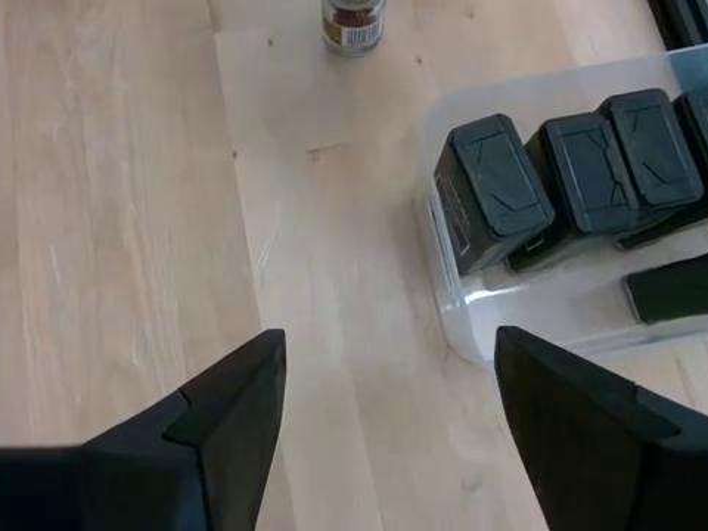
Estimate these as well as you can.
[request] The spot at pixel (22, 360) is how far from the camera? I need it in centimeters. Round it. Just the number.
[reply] 27
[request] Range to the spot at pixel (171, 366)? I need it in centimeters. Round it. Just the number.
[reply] 28
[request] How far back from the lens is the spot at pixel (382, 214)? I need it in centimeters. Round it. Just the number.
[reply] 30
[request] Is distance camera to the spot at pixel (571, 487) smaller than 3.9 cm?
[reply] Nope
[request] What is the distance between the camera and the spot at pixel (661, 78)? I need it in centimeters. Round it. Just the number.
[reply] 31
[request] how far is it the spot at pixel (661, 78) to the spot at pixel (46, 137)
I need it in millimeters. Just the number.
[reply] 398
